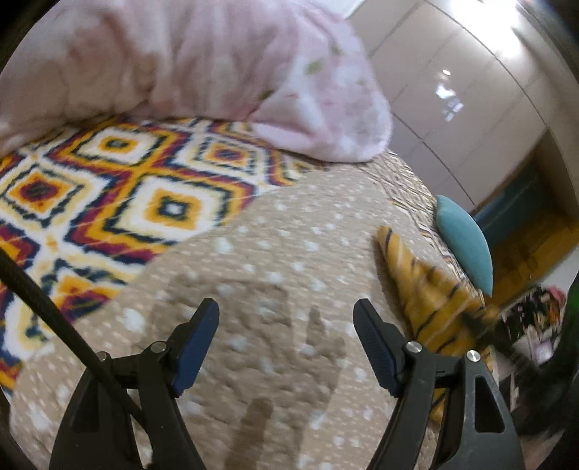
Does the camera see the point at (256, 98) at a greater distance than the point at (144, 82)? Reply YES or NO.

YES

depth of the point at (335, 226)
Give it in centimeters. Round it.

29 cm

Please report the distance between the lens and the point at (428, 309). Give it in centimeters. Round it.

22 cm

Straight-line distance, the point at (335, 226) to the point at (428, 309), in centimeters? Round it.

16 cm

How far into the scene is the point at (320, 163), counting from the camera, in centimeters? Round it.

43 cm

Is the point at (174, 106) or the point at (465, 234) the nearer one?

the point at (174, 106)

